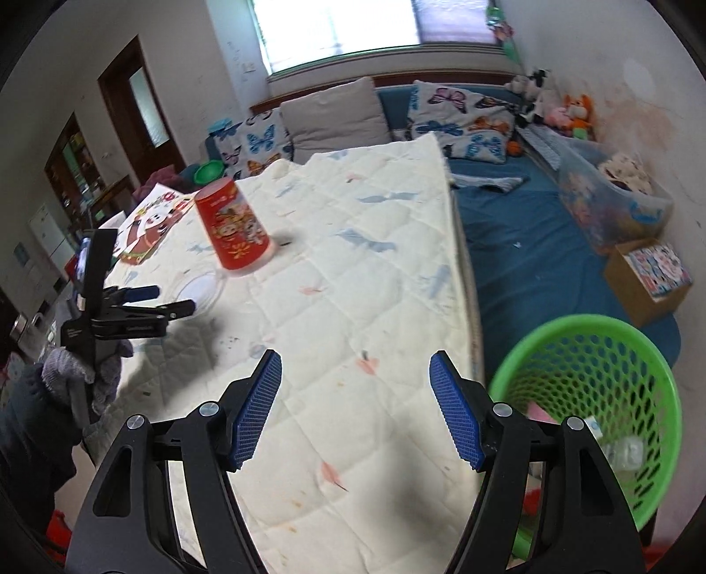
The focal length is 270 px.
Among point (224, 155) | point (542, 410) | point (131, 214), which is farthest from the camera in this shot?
point (224, 155)

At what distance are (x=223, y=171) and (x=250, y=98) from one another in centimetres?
69.0

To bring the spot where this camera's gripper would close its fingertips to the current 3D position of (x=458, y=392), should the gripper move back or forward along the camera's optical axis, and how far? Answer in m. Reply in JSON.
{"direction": "back", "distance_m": 0.044}

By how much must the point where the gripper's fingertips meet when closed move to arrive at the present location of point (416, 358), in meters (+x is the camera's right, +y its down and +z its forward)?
(0.049, 0.023, 0.082)

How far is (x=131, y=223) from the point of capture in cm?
52.9

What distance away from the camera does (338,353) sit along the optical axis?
9.04 inches

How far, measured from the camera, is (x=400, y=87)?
1.24m

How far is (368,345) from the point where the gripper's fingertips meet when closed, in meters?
0.10

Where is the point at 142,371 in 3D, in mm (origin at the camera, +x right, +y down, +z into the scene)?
(-269, 109, 254)

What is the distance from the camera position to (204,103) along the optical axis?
5.027 feet

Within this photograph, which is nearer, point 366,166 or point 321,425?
point 321,425

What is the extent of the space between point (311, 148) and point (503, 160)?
3.527ft

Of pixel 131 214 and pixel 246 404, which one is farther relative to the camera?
pixel 131 214

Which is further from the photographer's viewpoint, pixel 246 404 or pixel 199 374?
pixel 199 374

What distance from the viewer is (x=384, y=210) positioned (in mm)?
371

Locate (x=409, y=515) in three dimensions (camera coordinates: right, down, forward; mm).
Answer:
(36, 150, 127)

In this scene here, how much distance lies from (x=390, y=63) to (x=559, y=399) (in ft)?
7.67

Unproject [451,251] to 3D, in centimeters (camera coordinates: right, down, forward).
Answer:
(10.7, -3.7, 28.8)

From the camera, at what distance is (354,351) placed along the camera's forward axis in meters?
0.23

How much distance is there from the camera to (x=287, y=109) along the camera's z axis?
138.0 centimetres

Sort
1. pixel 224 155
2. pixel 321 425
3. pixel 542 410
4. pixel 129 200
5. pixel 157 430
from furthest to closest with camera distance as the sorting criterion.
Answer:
pixel 129 200 → pixel 224 155 → pixel 542 410 → pixel 321 425 → pixel 157 430

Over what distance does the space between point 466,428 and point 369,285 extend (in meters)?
0.21

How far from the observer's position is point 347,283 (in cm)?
28.7

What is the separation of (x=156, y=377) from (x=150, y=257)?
1.182 feet

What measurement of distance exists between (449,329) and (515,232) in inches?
26.85

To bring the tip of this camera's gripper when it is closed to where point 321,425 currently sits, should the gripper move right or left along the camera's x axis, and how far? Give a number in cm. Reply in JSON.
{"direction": "left", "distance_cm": 2.7}

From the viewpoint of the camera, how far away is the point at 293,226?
0.39 metres
